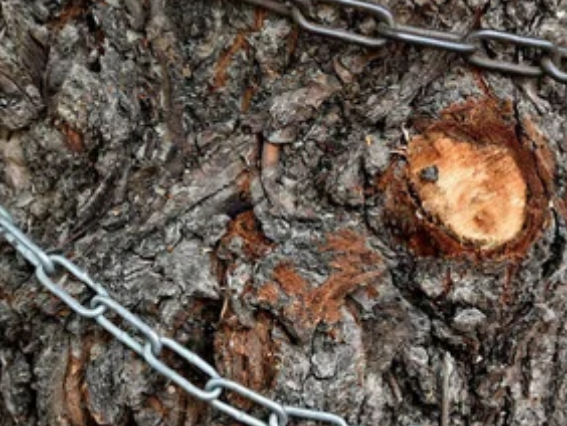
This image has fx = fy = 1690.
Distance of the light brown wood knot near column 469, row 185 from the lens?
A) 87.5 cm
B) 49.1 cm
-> A
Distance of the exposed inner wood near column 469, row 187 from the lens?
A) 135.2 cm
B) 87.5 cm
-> B
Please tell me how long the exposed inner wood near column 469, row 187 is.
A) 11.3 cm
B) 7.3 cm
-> B
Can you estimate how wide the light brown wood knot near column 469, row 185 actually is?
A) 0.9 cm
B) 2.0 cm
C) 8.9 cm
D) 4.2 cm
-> C
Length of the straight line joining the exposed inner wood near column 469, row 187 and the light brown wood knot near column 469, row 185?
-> 0.1 cm
